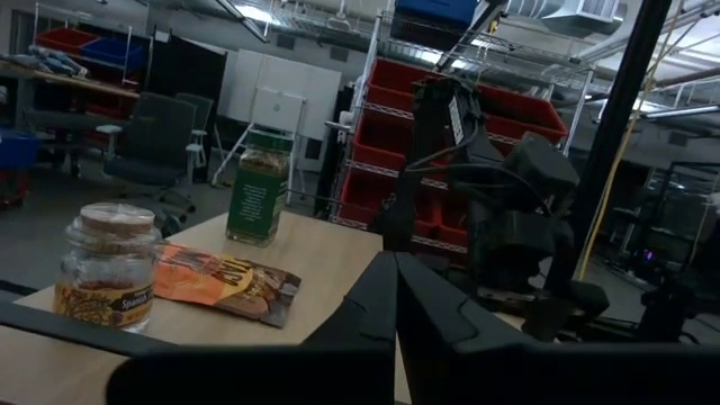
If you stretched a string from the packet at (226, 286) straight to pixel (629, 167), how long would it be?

5.47 metres.

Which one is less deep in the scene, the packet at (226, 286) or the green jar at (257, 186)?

The packet.

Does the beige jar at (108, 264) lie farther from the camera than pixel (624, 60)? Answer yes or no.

No.

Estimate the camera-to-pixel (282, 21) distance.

4.73 metres.

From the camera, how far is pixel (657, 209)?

4.41 metres.

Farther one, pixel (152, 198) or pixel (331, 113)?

Pixel (331, 113).

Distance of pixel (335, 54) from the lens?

4.78 metres.

